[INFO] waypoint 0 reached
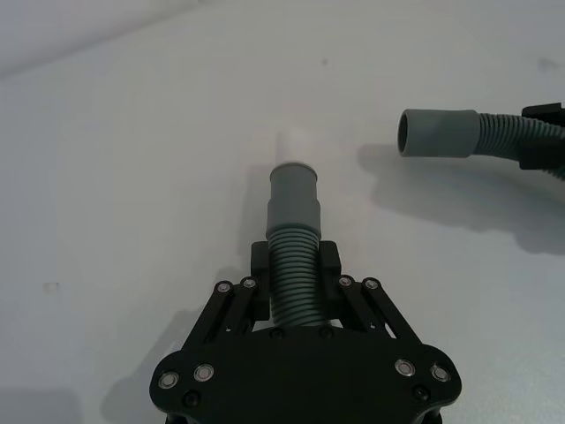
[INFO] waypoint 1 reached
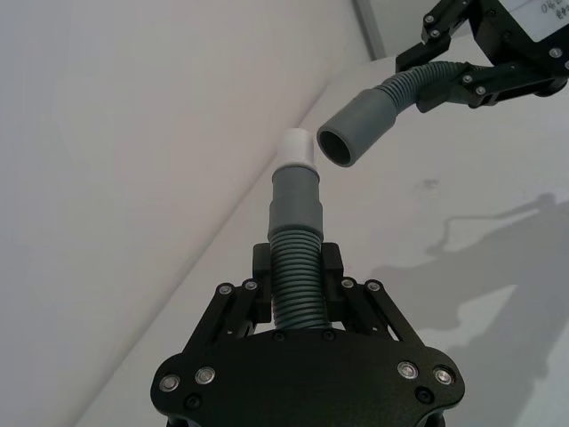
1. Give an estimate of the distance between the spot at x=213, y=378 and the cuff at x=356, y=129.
12.4 cm.
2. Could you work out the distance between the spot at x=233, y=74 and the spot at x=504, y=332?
48.2 cm.
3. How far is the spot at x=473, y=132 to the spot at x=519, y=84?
34.1 cm.
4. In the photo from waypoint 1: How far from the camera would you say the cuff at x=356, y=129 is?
16.6 cm.
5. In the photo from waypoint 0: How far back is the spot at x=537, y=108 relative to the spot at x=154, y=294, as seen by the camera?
4.6 cm.
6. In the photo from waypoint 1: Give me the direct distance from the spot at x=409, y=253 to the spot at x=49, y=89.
38.2 cm.
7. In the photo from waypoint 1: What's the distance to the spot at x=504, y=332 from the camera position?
24.5 cm.
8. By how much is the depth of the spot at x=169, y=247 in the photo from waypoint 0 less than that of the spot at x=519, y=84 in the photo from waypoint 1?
3.3 cm.
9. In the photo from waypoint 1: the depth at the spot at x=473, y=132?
47.8 cm.
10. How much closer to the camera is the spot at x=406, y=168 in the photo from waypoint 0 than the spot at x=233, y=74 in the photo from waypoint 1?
35.5 cm.
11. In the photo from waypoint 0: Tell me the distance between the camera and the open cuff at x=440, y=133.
16.6 cm.
